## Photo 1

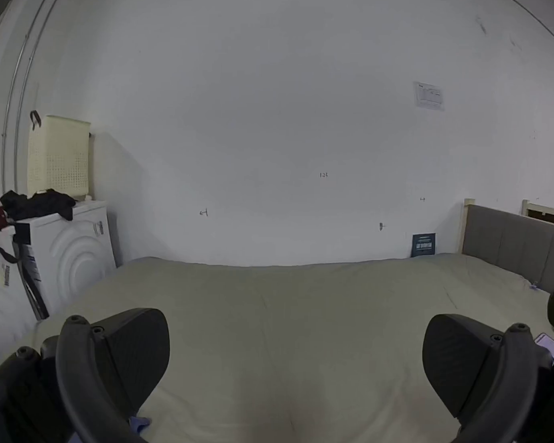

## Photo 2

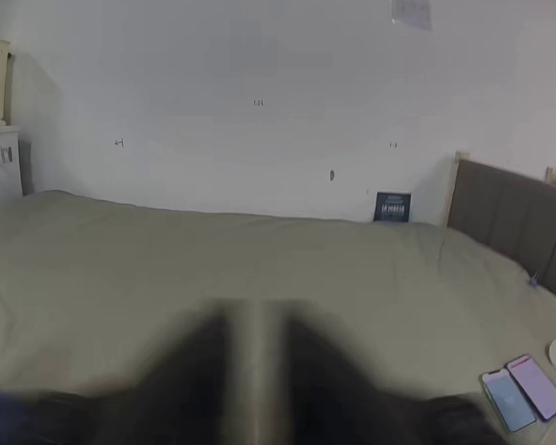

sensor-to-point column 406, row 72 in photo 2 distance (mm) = 1050
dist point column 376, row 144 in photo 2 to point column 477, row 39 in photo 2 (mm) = 816
